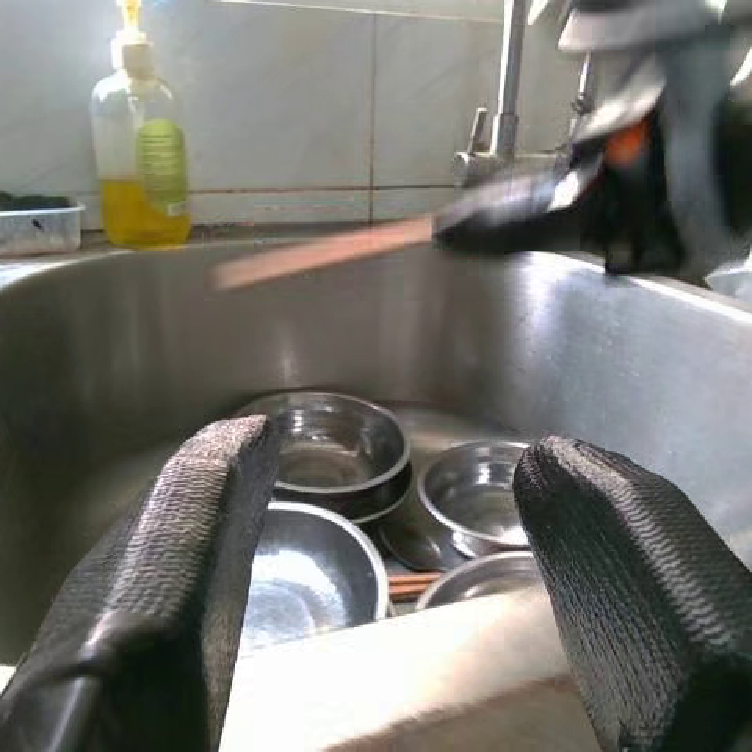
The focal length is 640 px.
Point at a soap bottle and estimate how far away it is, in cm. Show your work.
Pixel: (140, 149)
Opposite edges: (93, 129), (177, 120)
Size in the image = √((177 − 93)² + (129 − 120)²) = 84 px
True size ≈ 6.4 cm
Distance from the camera = focal length × true size ÷ size in the image = 640 × 6.4 ÷ 84 = 48.8 cm
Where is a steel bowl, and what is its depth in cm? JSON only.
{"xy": [345, 447], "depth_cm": 59.0}
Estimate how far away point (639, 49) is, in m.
0.19
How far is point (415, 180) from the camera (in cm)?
65.9
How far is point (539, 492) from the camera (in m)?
0.10
